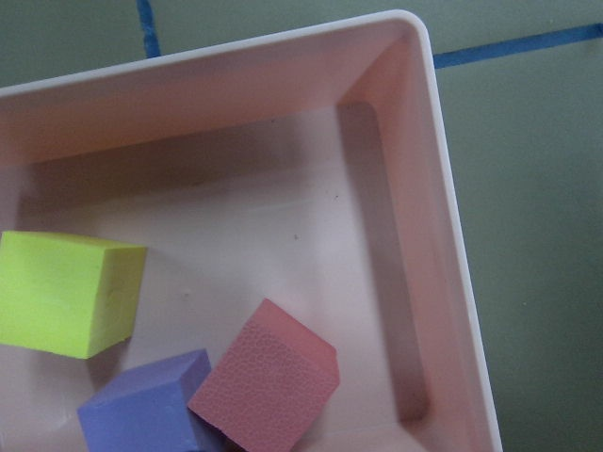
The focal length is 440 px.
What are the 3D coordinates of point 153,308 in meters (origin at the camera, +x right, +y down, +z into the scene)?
(-0.105, 0.059, 0.305)

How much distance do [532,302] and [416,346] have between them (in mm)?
85

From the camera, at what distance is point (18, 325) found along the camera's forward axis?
24.5cm

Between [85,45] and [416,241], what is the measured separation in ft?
0.88

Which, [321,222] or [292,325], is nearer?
[292,325]

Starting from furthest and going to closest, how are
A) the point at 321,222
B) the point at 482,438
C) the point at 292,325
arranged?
the point at 321,222 → the point at 292,325 → the point at 482,438

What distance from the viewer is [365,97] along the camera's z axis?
29.5 cm

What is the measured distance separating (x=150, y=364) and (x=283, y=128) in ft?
0.61

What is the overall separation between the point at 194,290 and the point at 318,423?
0.13m

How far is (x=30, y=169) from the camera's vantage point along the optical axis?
30.9 cm

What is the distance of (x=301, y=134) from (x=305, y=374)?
0.16m

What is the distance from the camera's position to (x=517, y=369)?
297 mm

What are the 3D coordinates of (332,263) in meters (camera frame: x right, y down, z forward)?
(0.020, 0.027, 0.301)

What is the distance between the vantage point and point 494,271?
299 millimetres

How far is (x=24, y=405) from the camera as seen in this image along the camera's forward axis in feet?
1.01

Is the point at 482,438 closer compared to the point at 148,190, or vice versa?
the point at 482,438

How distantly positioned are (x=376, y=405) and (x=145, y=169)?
0.751ft

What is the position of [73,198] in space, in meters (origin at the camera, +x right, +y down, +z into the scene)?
(-0.162, -0.019, 0.308)

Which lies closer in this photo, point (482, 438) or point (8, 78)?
point (482, 438)

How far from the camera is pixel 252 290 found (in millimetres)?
303

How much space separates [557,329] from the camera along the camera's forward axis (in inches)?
11.70

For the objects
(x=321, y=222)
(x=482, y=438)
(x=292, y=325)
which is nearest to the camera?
(x=482, y=438)

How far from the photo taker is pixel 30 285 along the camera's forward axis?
246 millimetres
